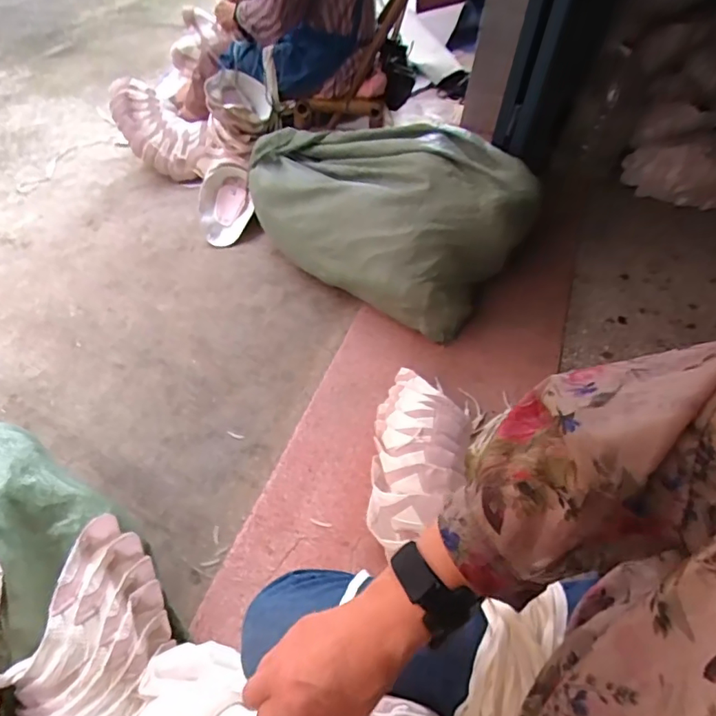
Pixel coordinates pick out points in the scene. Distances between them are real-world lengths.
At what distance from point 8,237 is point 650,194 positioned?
2119mm

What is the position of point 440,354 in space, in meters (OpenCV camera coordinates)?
(0.204, -0.008, 1.242)

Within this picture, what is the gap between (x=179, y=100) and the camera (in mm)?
1843

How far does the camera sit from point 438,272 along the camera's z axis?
119.4 cm

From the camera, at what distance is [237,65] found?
161.6cm

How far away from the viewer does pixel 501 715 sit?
14.94 inches

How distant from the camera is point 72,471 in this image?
40.75 inches

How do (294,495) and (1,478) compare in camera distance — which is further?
(294,495)

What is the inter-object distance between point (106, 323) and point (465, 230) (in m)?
0.949

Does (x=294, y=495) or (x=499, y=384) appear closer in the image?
(x=294, y=495)

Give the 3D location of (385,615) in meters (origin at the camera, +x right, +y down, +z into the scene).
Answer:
(0.018, 0.168, 0.330)

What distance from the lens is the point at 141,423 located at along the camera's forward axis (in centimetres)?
109.7

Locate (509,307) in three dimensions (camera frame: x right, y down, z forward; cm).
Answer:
(41.8, -13.9, 139.0)

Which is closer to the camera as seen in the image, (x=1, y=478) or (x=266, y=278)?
(x=1, y=478)

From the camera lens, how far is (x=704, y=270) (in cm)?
149.7

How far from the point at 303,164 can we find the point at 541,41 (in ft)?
2.026

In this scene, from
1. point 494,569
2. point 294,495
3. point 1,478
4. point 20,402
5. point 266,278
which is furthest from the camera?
point 266,278

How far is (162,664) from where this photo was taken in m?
0.568

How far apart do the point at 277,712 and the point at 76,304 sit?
132.4cm

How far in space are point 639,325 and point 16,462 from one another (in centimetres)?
141.9

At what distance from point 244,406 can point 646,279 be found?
3.887ft

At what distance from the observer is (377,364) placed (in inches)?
47.91

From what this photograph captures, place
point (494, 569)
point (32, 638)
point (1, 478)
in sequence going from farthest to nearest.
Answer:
point (1, 478), point (32, 638), point (494, 569)
